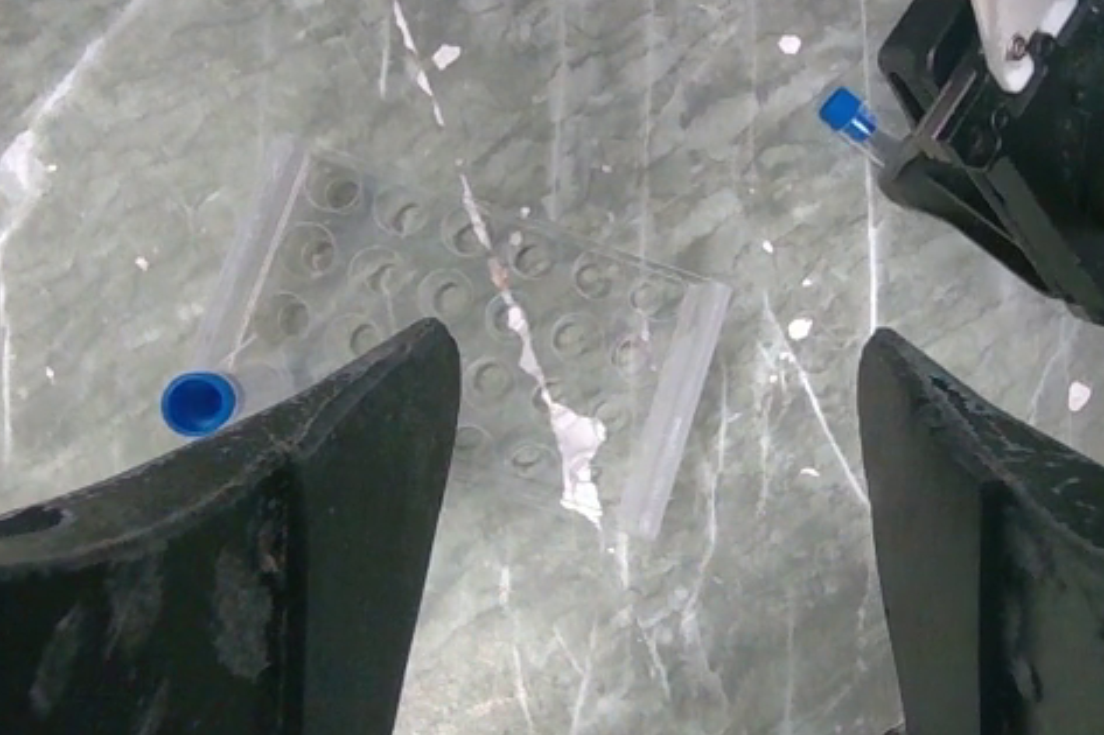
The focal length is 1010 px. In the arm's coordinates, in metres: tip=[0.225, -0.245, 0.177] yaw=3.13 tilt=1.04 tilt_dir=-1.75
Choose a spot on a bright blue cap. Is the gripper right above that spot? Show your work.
Bright blue cap: pixel (201, 393)
Going straight down, the gripper lands at: (531, 347)
Error right in the picture ≈ -0.077 m
Error up in the picture ≈ -0.012 m
Picture right, in the arm's axes = (cos(yaw), sin(yaw)) = (cos(3.13), sin(3.13)) = (-1.000, 0.012)
Picture up, in the arm's axes = (-sin(yaw), cos(yaw)) = (-0.012, -1.000)
Move = error right × picture right + error up × picture up = -0.077 × (-1.000, 0.012) + (-0.012) × (-0.012, -1.000) = (0.077, 0.011) m
Target = tip + move = (0.225, -0.245) + (0.077, 0.011) = (0.302, -0.234) m
Length of the move = √(0.077² + 0.011²) = 0.078 m
Lined up (within 0.02 m)? 0.078 ≥ 0.02, so no
